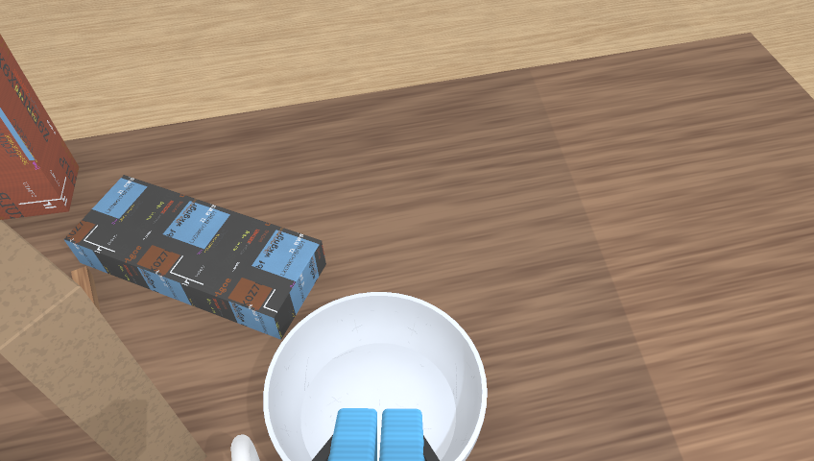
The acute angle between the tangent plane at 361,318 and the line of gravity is 19 degrees.
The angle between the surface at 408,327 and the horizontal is 64 degrees.
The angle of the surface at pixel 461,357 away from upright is 16 degrees.
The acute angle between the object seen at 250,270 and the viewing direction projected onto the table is 67 degrees.
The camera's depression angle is 52 degrees.
